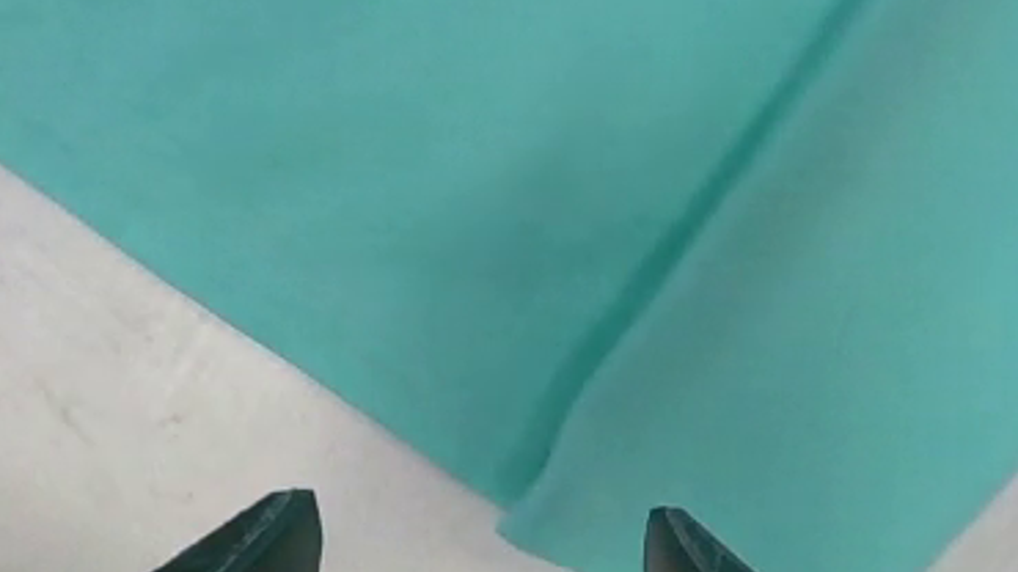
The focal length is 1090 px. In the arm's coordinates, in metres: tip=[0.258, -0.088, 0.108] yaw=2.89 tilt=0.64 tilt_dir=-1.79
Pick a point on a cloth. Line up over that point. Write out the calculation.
Cloth: at (702, 122)
Spot straight below the gripper: (506, 371)
Gap right in the image ≈ 0.041 m
Gap up in the image ≈ 0.055 m
Image right, in the arm's axes = (cos(yaw), sin(yaw)) = (cos(2.89), sin(2.89)) = (-0.969, 0.249)
Image up, in the arm's axes = (-sin(yaw), cos(yaw)) = (-0.249, -0.969)
Move = gap right × image right + gap up × image up = 0.041 × (-0.969, 0.249) + 0.055 × (-0.249, -0.969) = (-0.053, -0.043) m
Goal = tip + move = (0.258, -0.088) + (-0.053, -0.043) = (0.205, -0.131) m
Distance to move = √((-0.053)² + (-0.043)²) = 0.068 m
Lined up already (within 0.02 m)? 0.068 ≥ 0.02, so no
